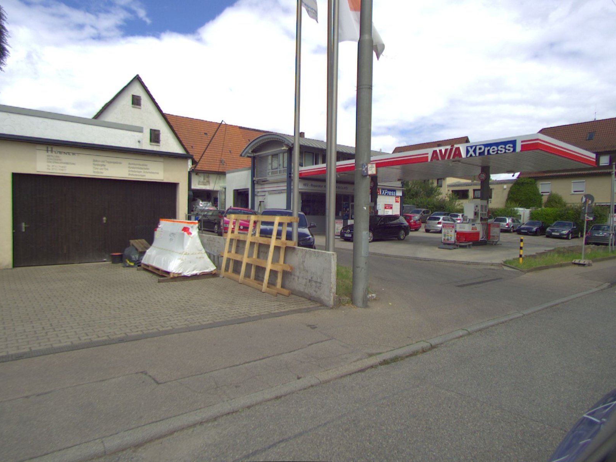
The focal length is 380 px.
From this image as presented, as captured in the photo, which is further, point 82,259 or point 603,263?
point 603,263

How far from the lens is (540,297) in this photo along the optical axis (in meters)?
8.49

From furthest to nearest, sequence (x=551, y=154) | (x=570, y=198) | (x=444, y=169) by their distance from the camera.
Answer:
(x=570, y=198)
(x=444, y=169)
(x=551, y=154)

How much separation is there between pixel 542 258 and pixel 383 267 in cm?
709

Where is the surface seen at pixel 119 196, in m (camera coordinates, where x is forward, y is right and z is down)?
(11.66, -5.90, -1.03)

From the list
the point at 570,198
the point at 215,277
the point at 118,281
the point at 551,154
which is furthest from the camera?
the point at 570,198

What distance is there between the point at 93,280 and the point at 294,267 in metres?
4.64

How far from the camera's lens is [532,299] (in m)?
8.14

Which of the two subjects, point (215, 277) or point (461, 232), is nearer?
point (215, 277)

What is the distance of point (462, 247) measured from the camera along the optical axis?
58.3 ft

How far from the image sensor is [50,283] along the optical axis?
7.90 metres

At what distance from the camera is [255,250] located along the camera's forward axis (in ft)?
28.3

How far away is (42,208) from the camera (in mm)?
10285

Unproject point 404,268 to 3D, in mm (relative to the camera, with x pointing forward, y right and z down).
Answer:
(11741, 2888, 1098)

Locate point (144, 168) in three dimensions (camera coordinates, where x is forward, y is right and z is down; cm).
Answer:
(1190, -522, -192)

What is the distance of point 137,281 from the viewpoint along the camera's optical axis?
8426 mm

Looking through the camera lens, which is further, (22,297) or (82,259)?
(82,259)

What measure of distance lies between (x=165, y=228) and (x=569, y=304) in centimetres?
929

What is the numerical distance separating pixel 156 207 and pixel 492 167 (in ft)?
53.9

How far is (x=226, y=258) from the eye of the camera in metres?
9.47

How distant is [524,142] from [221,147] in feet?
107

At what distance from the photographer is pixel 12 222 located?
9.71 meters

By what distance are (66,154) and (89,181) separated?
3.14 feet
